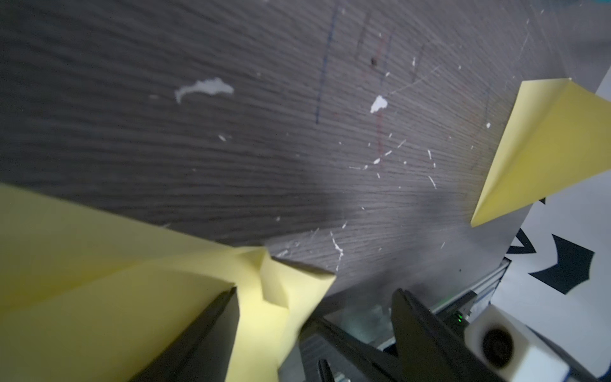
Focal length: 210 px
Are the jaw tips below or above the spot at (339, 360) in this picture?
above
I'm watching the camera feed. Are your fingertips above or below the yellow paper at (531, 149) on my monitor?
below
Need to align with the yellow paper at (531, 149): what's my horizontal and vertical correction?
247 millimeters right / 15 millimeters up
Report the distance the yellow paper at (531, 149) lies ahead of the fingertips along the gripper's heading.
about 165 millimeters
